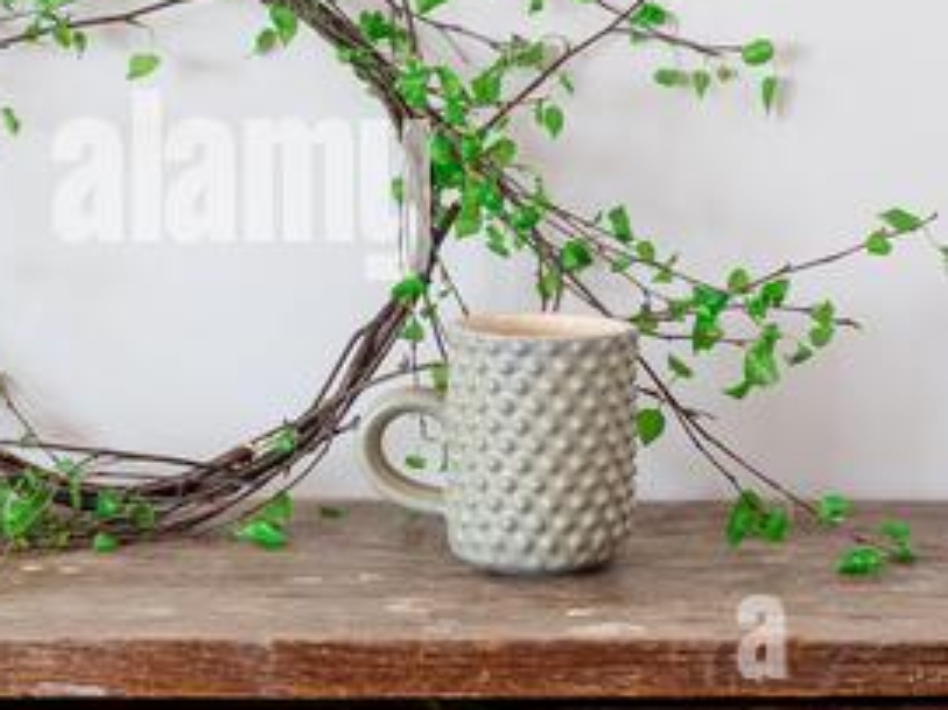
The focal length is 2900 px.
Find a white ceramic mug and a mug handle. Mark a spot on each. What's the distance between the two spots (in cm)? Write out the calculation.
White ceramic mug: pixel (526, 442), depth ≈ 115.6 cm
Mug handle: pixel (379, 456), depth ≈ 121.9 cm
Offset across the image ≈ 5.7 cm
Depth offset = 121.9 - 115.6 = 6.3 cm
Distance = √(offset across the image² + depth offset²) = √(5.7² + 6.3²) = 8.5 cm
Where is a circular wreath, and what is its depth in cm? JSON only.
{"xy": [1, 459], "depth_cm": 126.6}
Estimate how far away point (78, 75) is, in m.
1.31
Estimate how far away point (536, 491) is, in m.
1.16
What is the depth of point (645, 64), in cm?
130.5
